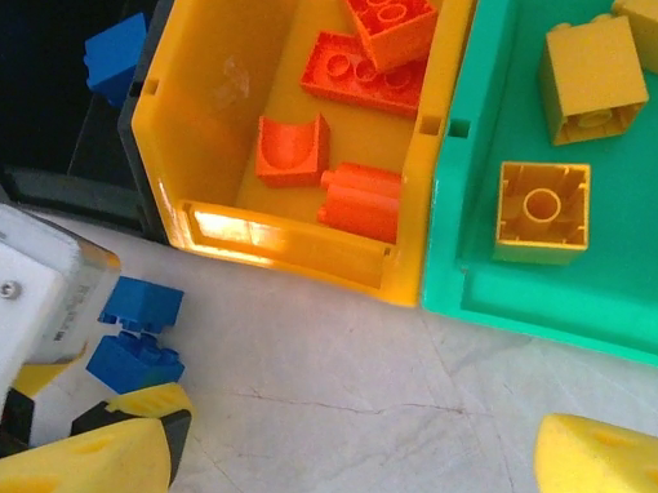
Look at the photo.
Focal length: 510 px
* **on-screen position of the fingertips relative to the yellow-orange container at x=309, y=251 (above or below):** below
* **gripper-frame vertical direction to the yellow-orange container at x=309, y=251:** down
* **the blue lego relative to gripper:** left by 12.4 centimeters, up by 4.7 centimeters and forward by 22.1 centimeters
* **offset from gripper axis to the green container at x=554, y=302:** right by 7.5 centimeters and down by 2.4 centimeters
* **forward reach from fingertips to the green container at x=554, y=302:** 8.8 centimeters
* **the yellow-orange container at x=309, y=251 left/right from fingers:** left by 1.5 centimeters
